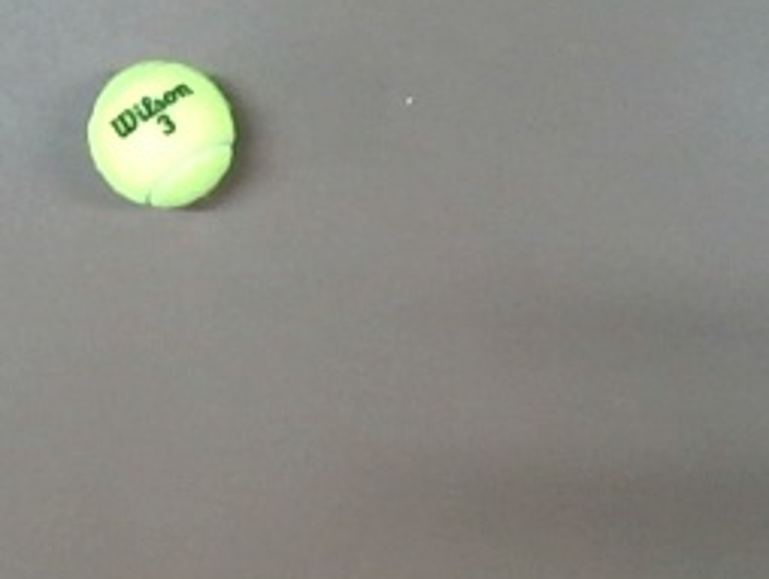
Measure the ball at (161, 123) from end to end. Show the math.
Real size ≈ 6.7 cm
Endpoints: (161, 62), (161, 207)
Size in the image = 207 - 62 = 145 px
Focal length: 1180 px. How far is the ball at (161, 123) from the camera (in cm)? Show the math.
Depth = focal length · real size / size in the image = 1180 · 6.7 / 145 = 54.5 cm
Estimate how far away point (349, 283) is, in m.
0.61
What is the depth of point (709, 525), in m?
0.63
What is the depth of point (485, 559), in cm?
63.4
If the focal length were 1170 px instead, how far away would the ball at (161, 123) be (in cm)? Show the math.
Depth = focal length · real size / size in the image = 1170 · 6.7 / 145 = 54.1 cm
